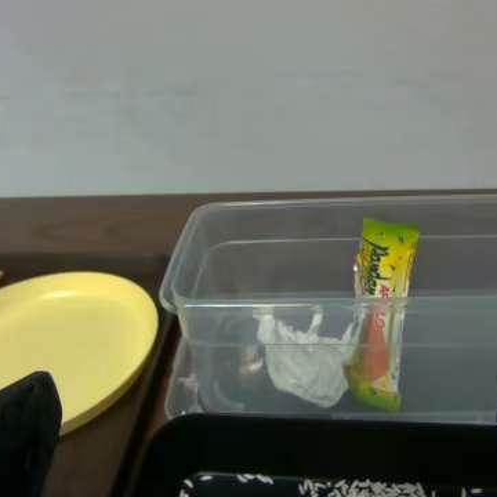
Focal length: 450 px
the snack wrapper sideways correction: 8.7 centimeters right
sideways alignment to the yellow plate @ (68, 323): 17.5 centimeters left
approach-axis distance from the jaw tips to the snack wrapper: 23.4 centimeters
the yellow plate ahead of fingertips along the approach axis: 24.7 centimeters
